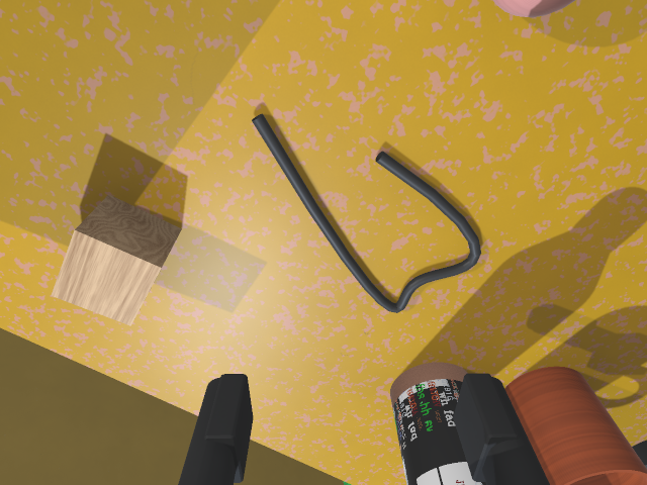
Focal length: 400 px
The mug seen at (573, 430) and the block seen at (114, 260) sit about two hundred ninety-four millimetres from each other.
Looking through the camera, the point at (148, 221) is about two hundred seventeen millimetres away.
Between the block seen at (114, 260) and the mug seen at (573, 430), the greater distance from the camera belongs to the mug.
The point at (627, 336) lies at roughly two hundred eighty-five millimetres from the camera.
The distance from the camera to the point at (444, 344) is two hundred eighty-four millimetres.
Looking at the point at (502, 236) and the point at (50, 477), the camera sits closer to the point at (502, 236).
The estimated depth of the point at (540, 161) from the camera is two hundred eleven millimetres.
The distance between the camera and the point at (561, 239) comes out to two hundred thirty-eight millimetres.
